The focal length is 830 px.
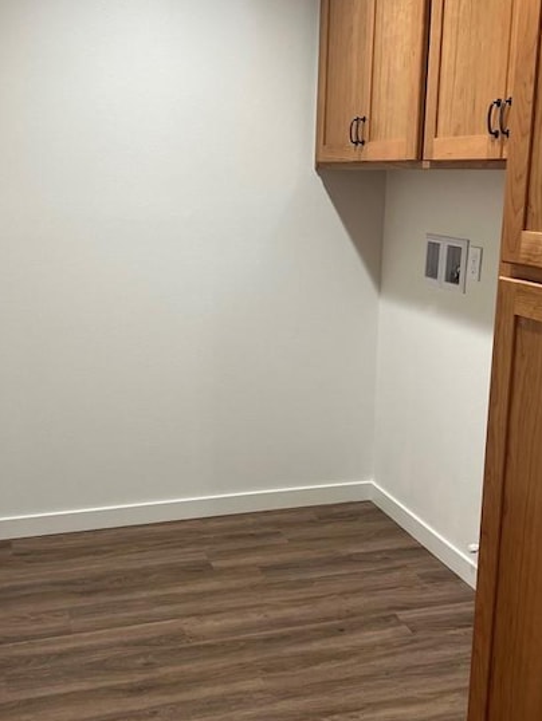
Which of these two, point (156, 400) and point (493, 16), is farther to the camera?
point (156, 400)

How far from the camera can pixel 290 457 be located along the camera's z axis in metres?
3.83

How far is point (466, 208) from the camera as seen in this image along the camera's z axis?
10.0 feet

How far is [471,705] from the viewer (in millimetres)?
1893

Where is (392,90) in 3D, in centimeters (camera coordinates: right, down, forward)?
(42, -93, 284)

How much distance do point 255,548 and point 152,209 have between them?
1464mm

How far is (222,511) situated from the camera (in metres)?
3.76

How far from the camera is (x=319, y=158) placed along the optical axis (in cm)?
350

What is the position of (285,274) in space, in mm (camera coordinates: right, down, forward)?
(61, -380, 3628)

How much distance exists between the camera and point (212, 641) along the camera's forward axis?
9.00 feet

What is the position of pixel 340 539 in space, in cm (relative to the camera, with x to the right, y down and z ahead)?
(29, 76, 353)

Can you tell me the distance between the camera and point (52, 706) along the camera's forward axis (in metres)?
2.39

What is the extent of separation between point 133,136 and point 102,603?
180 cm

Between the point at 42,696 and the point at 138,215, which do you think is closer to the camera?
the point at 42,696

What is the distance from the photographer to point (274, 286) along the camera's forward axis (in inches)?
143

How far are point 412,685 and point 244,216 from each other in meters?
1.96

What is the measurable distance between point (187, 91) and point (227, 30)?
298 mm

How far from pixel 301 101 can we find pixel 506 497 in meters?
2.28

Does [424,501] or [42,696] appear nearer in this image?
[42,696]

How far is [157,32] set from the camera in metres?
3.24

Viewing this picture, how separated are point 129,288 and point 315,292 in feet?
2.73
